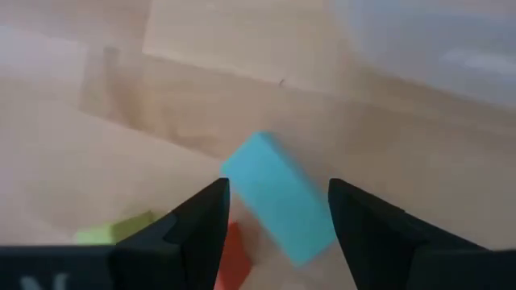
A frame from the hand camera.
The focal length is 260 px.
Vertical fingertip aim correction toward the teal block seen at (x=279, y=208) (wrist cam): down
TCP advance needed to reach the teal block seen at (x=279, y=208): 1.0 cm
